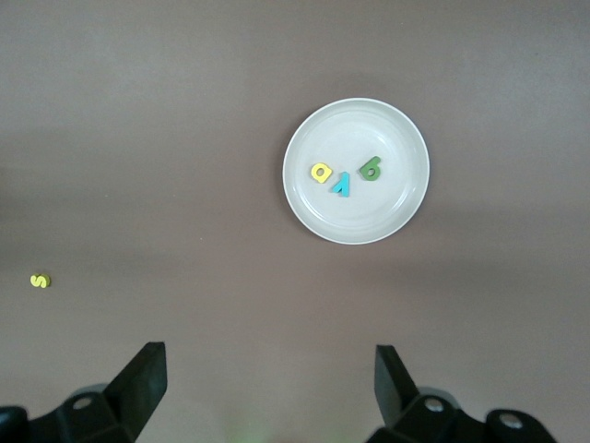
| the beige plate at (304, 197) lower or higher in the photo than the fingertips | higher |
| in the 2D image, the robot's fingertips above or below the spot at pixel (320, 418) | above |
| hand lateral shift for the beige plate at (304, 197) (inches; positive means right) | 1 |
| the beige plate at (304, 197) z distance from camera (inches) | 20 |
